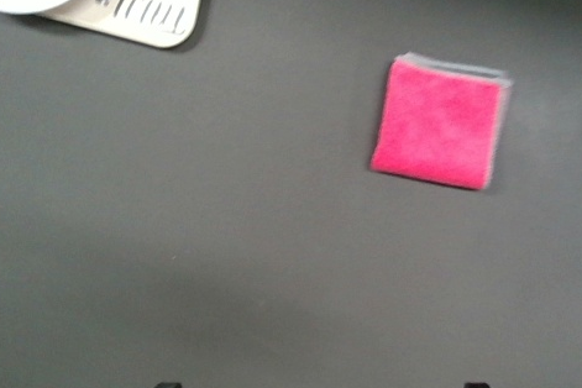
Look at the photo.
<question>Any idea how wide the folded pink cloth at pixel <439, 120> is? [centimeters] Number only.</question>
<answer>12.0</answer>
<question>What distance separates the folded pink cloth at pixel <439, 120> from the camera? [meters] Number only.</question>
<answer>0.483</answer>
